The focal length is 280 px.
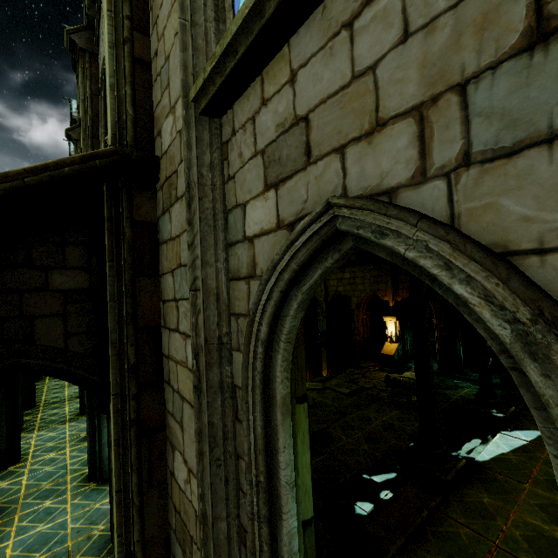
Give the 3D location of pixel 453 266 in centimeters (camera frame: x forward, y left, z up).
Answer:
(123, -77, 6)

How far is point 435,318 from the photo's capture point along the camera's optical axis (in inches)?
643

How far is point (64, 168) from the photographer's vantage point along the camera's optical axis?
290cm

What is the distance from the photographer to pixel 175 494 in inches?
132

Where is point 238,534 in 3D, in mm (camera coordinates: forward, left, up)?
(2742, 398, -2515)

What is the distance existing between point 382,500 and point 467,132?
880cm

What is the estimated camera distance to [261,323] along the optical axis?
2.43 m

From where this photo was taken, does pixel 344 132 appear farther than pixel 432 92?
Yes

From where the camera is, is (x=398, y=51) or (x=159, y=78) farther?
(x=159, y=78)

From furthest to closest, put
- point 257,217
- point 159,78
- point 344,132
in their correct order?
point 159,78, point 257,217, point 344,132

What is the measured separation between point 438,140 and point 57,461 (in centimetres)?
1304

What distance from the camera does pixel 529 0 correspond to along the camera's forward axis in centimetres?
99

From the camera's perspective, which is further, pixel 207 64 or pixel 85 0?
pixel 85 0

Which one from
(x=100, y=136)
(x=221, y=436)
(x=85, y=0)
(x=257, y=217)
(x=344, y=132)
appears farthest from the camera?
(x=85, y=0)

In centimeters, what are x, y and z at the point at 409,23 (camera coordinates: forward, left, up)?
(134, -63, 123)

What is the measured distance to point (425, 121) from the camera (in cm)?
129

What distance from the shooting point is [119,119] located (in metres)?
3.59

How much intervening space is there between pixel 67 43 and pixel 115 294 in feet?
32.7

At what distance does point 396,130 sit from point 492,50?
1.38ft

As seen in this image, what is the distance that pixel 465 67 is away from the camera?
3.78ft

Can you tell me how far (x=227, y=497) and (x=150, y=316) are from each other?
2.20 metres

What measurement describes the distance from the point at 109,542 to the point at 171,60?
29.5 feet

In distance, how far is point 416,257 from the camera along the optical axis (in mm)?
1336
